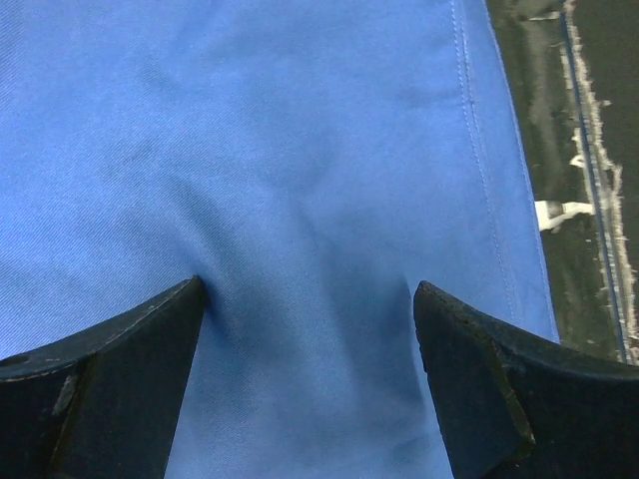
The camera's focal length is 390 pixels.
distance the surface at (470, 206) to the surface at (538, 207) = 3.4 cm
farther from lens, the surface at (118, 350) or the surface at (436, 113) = The surface at (436, 113)
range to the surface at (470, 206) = 15.8 cm
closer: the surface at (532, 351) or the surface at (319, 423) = The surface at (532, 351)
